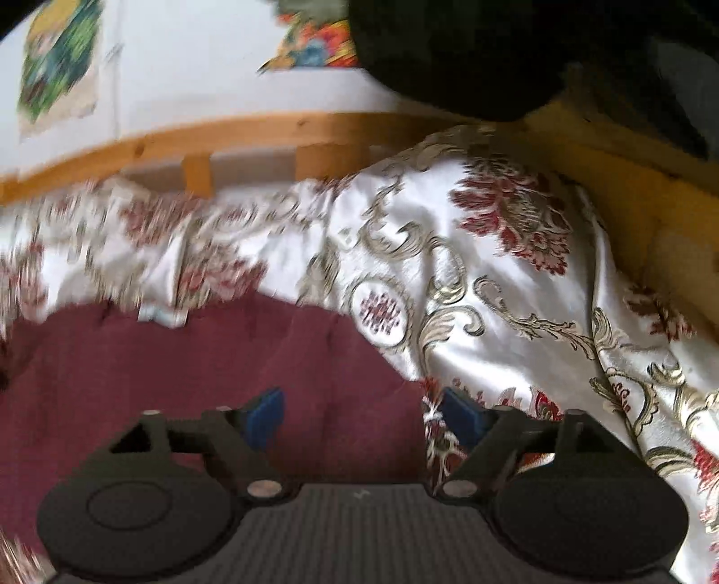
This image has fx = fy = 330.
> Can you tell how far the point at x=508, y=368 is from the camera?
About 0.208 m from the camera.
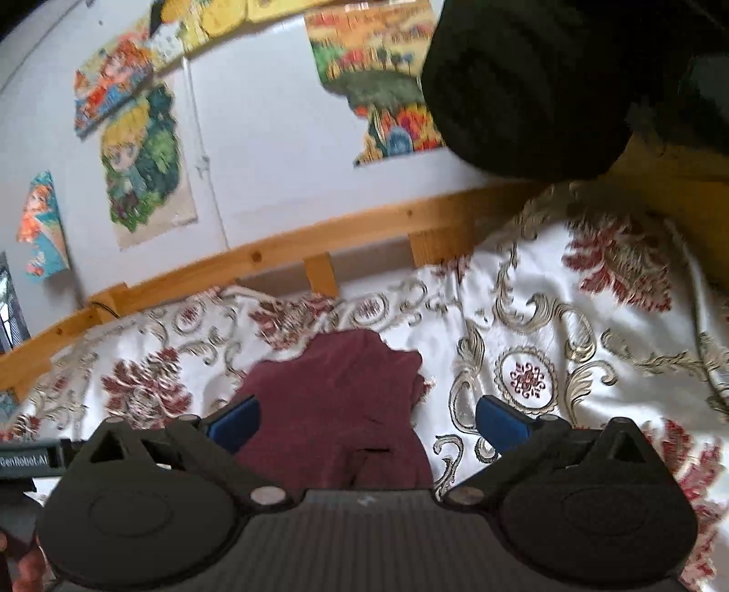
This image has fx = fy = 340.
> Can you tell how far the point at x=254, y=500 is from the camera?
About 0.055 m from the camera.
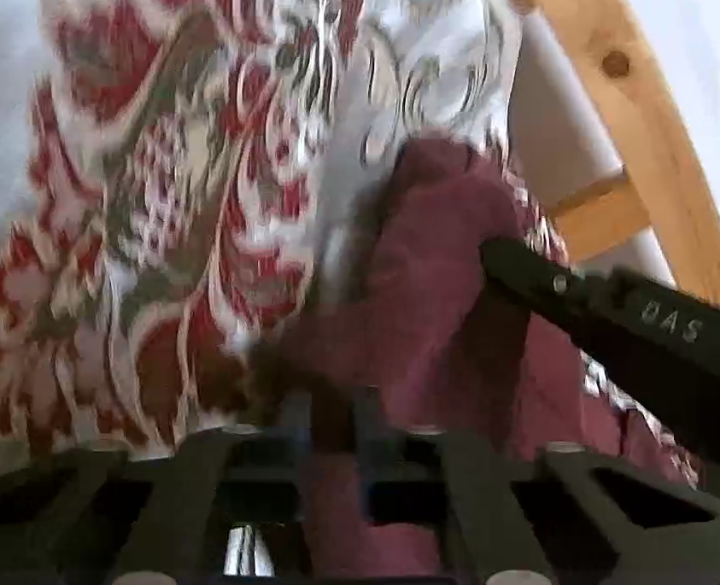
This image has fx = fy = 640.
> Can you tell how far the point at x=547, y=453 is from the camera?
About 0.094 m from the camera.
